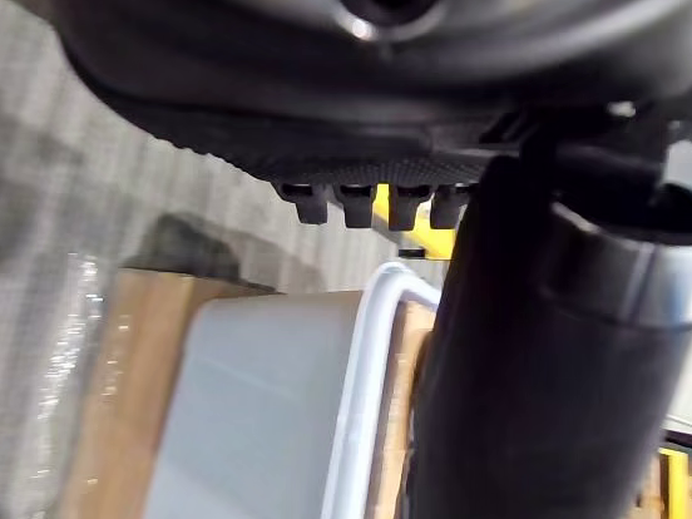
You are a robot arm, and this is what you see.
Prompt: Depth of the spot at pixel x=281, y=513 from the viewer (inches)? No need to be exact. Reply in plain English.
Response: The spot at pixel x=281, y=513 sits about 14 inches away.

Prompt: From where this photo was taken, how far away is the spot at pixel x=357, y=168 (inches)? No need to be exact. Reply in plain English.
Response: Its depth is about 3 inches.

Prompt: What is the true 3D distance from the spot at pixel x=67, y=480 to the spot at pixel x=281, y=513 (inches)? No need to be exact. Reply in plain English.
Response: Approximately 18 inches.

